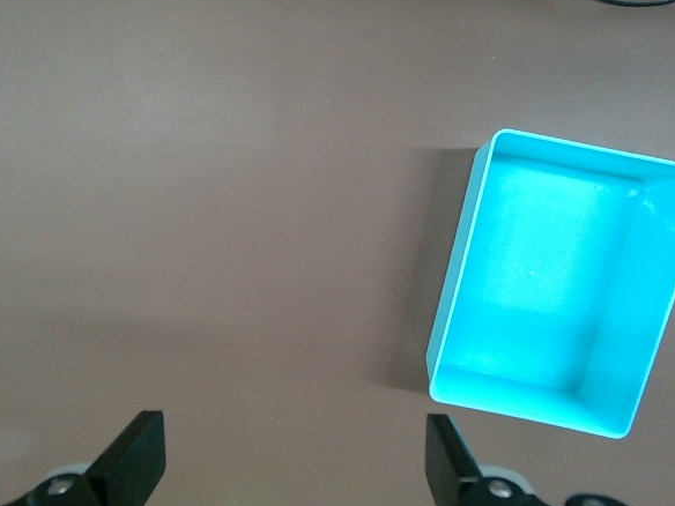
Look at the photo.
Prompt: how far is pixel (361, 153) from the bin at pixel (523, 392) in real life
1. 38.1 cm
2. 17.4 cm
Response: 1.

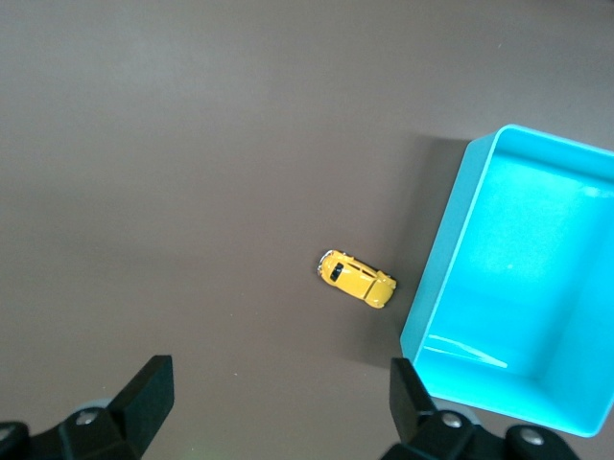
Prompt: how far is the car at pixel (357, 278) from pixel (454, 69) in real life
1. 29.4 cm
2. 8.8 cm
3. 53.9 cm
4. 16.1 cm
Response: 1.

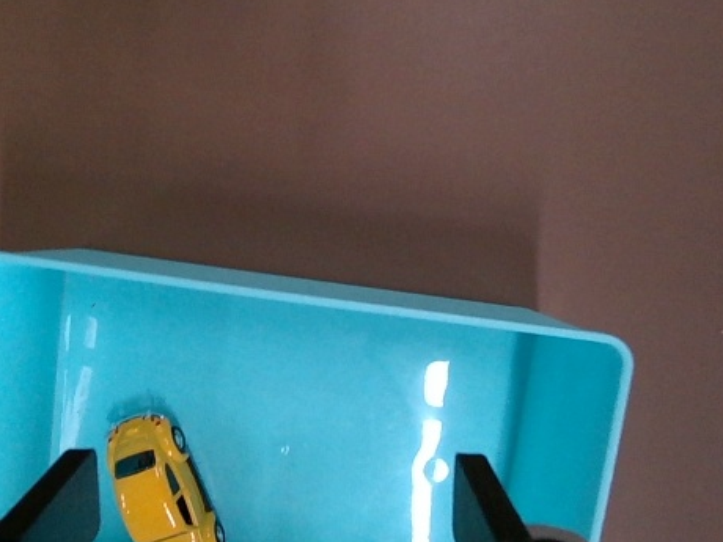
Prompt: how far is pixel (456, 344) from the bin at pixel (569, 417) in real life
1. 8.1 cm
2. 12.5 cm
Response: 1.

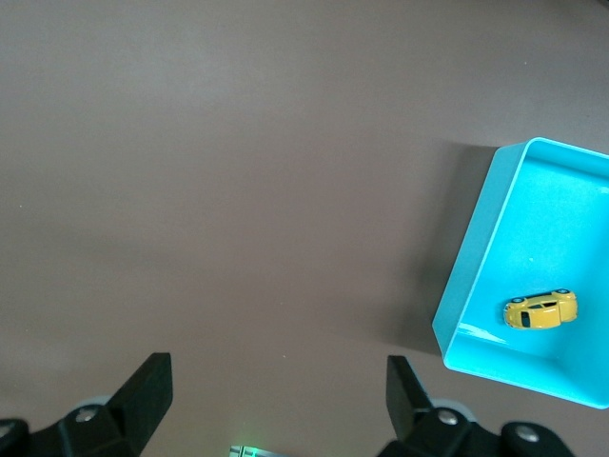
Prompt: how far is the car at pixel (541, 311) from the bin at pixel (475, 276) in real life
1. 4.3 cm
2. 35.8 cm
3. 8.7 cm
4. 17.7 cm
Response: 4.

